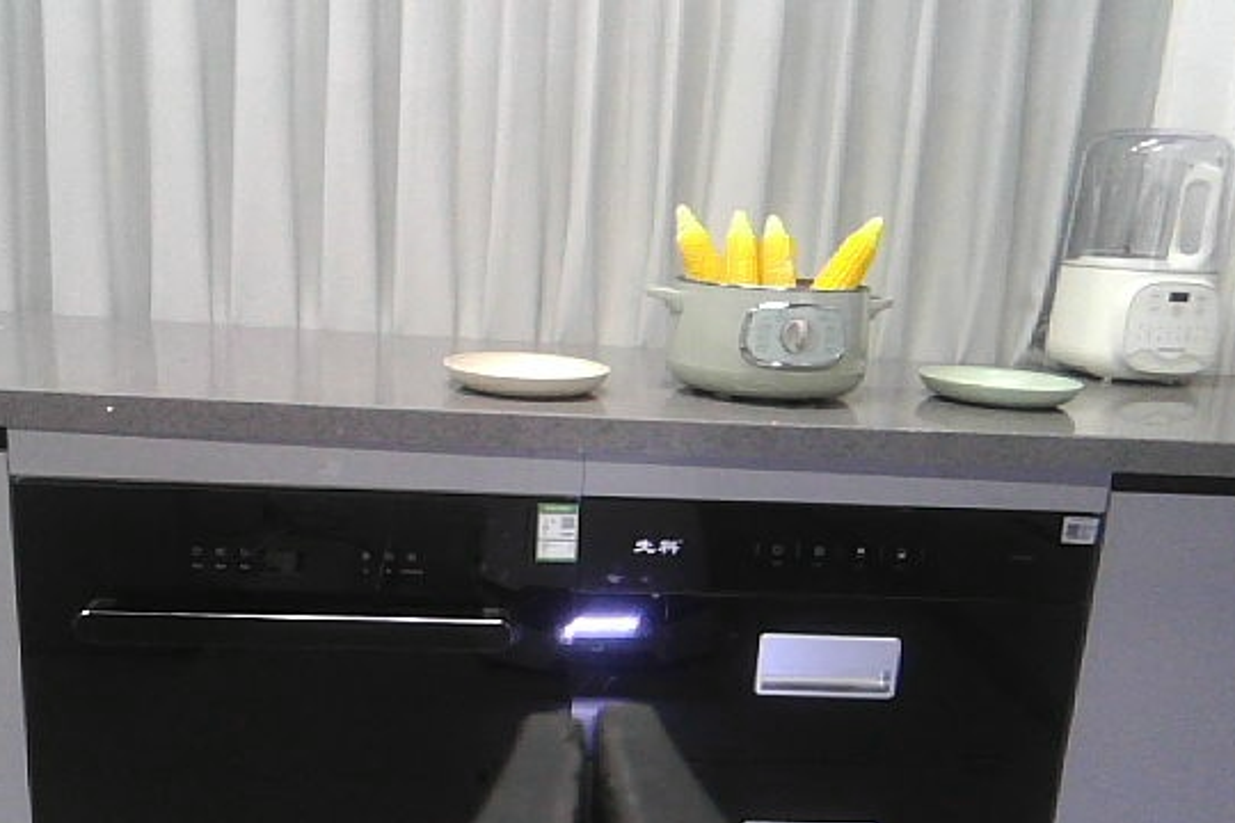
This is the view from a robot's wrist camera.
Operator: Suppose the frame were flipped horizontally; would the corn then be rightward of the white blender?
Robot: Yes
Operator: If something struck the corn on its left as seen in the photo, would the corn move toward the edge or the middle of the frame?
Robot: The edge
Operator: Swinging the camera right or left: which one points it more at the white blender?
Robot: Right
